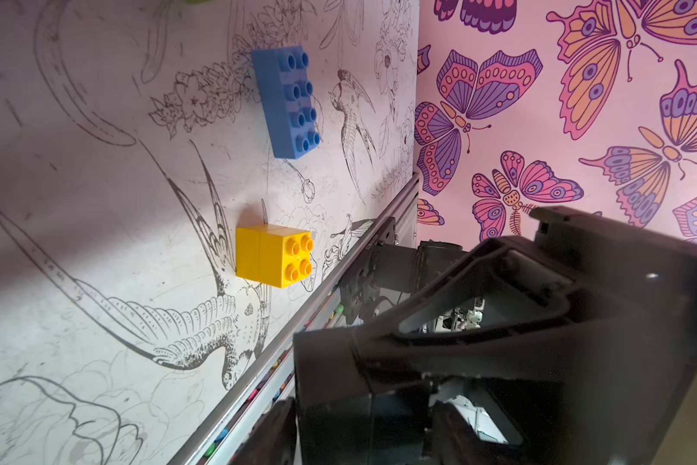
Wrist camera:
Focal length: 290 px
gripper line-up move for the long blue brick (inches; positive means right and up)	-2.1, 3.4
the long blue brick observed depth (inches)	7.5
